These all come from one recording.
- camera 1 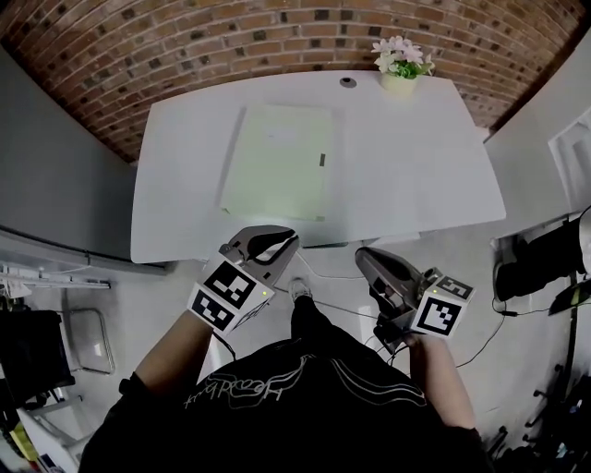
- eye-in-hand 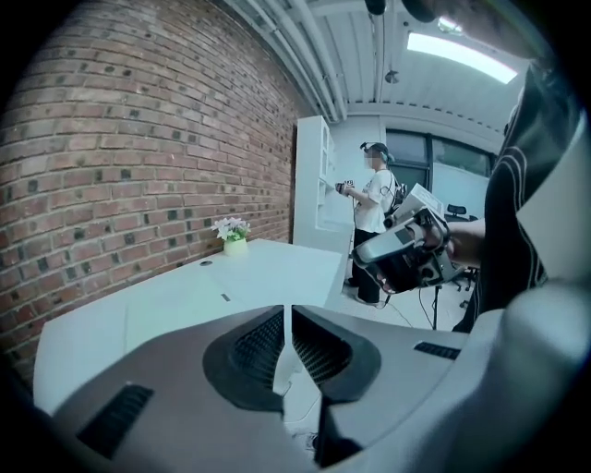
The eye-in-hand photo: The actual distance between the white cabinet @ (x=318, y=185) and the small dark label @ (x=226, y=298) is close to 122.0cm.
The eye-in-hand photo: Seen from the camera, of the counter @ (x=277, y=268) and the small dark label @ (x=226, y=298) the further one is the counter.
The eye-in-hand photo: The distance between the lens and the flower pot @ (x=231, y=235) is 62.6cm.
